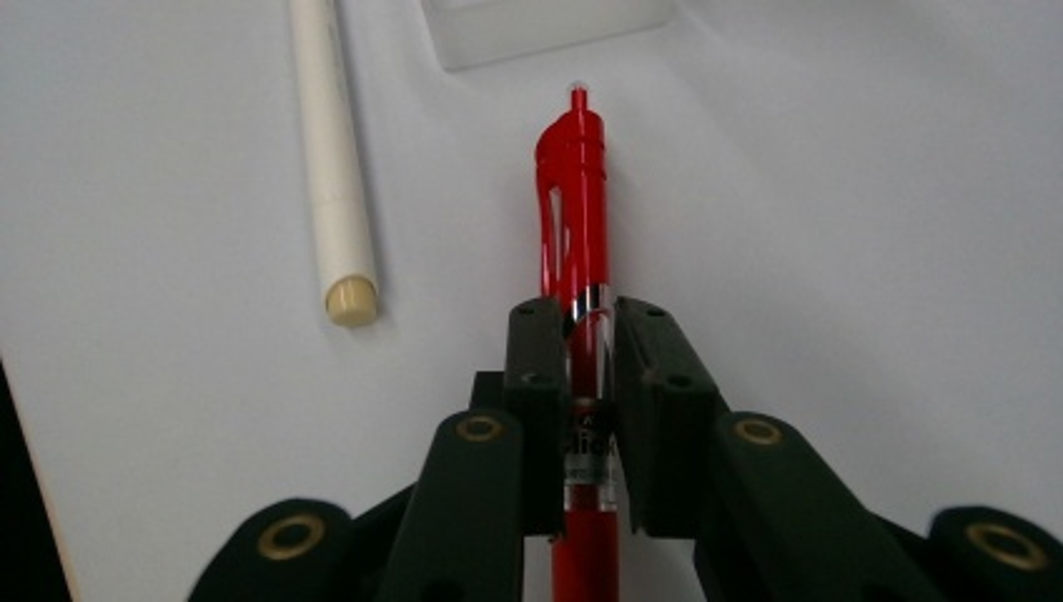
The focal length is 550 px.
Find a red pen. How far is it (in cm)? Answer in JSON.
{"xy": [570, 149], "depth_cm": 10.3}
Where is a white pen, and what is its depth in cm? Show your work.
Position in the image: (344, 269)
Endpoints: (307, 165), (357, 158)
Span in the image = sqrt((357 - 307)**2 + (165 - 158)**2) = 50 px
Actual span ~ 1.2 cm
Distance from the camera = focal length * actual span / span in the image = 550 * 1.2 / 50 = 13.2 cm
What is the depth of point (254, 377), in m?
0.125
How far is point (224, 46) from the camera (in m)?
0.159
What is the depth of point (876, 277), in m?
0.129
